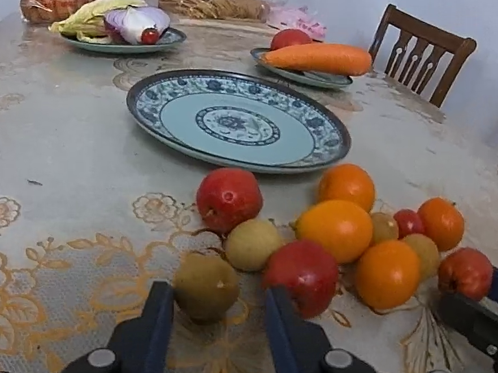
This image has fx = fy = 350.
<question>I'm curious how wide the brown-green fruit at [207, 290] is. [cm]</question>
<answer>2.4 cm</answer>
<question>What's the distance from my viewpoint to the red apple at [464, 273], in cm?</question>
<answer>13.5 cm</answer>
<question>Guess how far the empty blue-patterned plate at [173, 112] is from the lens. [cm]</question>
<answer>26.2 cm</answer>
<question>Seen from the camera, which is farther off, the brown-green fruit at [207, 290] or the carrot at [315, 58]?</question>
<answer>the carrot</answer>
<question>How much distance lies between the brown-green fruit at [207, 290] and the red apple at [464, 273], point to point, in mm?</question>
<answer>127 mm</answer>
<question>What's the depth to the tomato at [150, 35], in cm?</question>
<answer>36.8 cm</answer>
